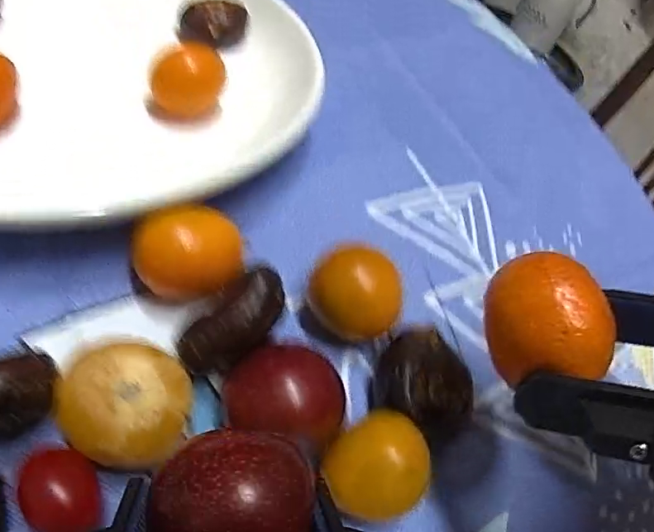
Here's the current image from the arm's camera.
The z-distance from the camera to the spot at pixel <260, 494> is 0.09 meters.
Between the spot at pixel <569, 337> and the spot at pixel <443, 52>, the one that lies farther from the camera is the spot at pixel <443, 52>.
Out of the spot at pixel <434, 337> and the spot at pixel <582, 320>, closest to the camera is the spot at pixel <582, 320>.
Measured point to point, the spot at pixel <582, 320> and the spot at pixel <260, 494> are 0.10 meters apart.
From where the picture was taken, the spot at pixel <556, 198> is about 0.31 meters away.
The spot at pixel <346, 53> is at a depth of 0.32 meters.
